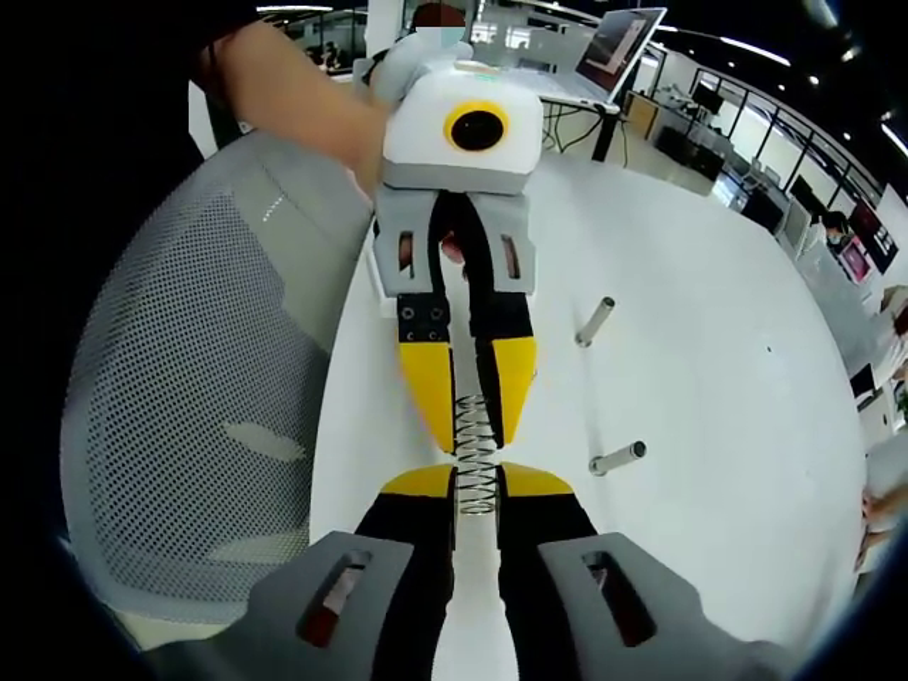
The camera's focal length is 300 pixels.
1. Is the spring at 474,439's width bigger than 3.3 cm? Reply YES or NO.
NO
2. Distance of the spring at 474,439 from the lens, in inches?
4.8
